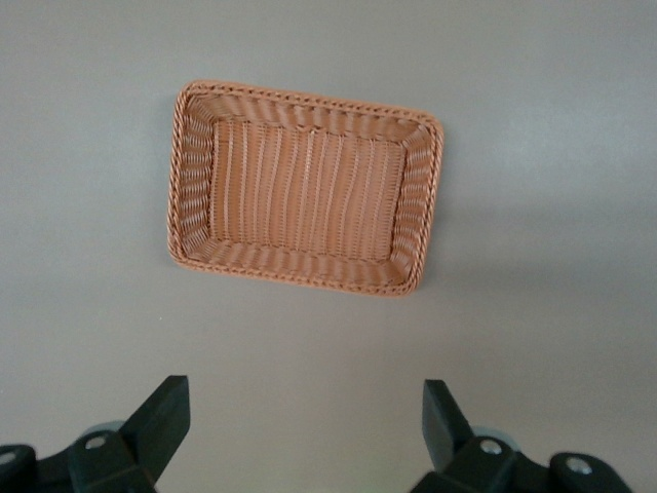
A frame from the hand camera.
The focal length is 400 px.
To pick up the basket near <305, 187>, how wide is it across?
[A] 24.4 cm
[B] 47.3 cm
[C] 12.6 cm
A
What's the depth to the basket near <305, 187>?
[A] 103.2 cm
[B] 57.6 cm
B
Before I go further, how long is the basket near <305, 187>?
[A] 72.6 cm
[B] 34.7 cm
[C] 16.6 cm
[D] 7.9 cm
B
